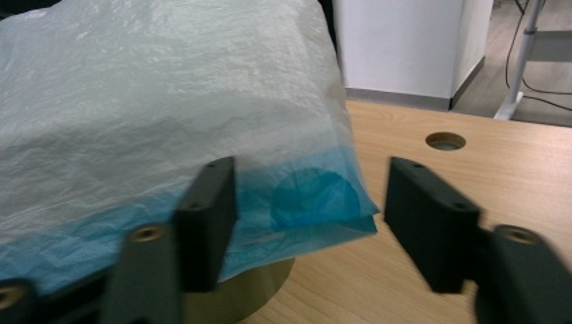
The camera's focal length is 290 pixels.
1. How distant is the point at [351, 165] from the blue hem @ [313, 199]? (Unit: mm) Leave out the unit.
19
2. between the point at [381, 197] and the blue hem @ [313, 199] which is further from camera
point at [381, 197]
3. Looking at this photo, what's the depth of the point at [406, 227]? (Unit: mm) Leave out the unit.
88
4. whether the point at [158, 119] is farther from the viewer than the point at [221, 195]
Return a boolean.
true
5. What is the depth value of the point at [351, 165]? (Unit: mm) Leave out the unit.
111
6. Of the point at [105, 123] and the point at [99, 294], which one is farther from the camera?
point at [105, 123]
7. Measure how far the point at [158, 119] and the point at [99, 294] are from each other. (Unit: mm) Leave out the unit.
73
